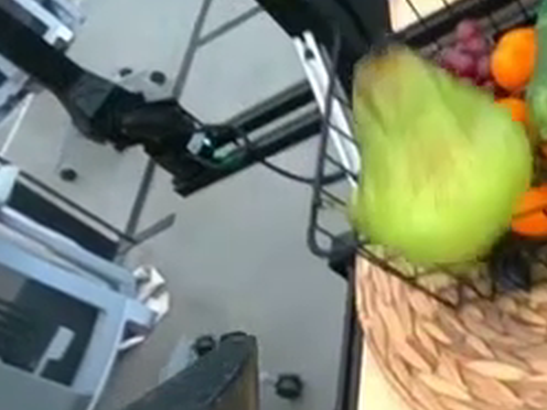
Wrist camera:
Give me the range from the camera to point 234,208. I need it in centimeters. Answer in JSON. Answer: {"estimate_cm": 246.8}
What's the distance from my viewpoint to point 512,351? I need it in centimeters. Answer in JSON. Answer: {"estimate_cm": 43.4}
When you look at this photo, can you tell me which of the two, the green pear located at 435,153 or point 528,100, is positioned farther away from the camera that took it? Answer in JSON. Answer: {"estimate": "point 528,100"}
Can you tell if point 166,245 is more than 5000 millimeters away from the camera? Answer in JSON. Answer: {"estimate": false}
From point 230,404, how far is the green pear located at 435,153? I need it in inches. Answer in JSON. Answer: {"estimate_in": 7.7}
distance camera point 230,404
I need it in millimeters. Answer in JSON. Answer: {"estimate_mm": 87}
